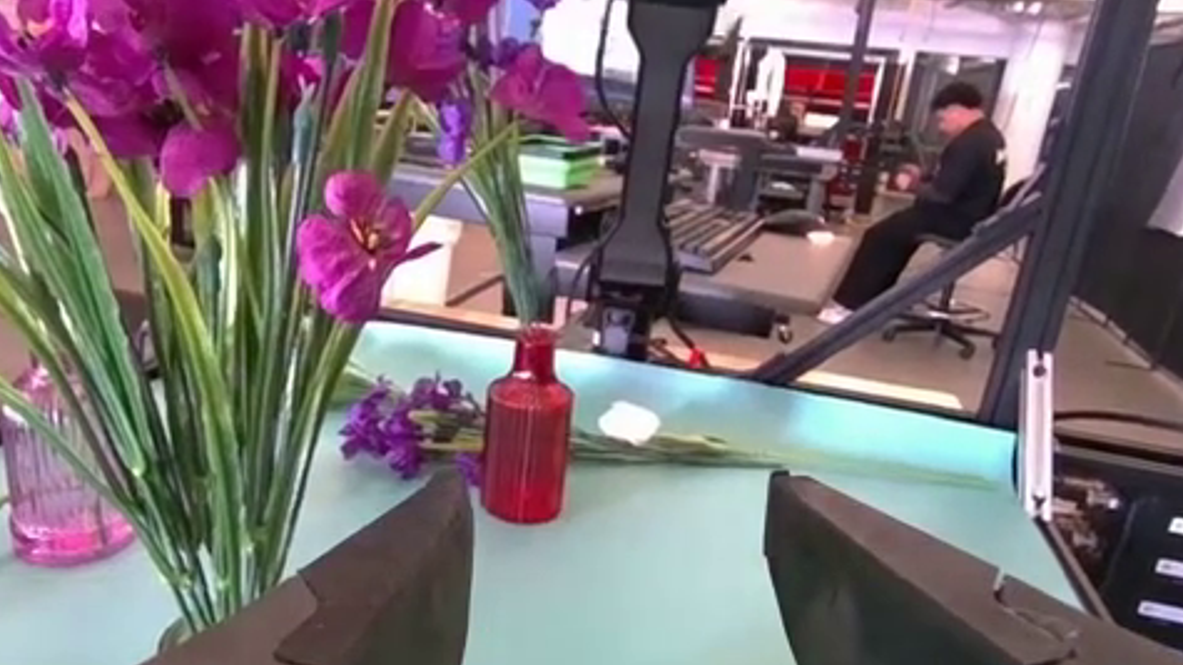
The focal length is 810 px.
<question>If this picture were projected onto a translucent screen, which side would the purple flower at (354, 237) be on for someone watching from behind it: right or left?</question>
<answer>right</answer>
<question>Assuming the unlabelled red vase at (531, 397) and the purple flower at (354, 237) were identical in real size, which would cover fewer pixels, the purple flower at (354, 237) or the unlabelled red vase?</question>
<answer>the unlabelled red vase</answer>
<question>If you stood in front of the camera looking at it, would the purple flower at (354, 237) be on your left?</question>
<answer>no</answer>
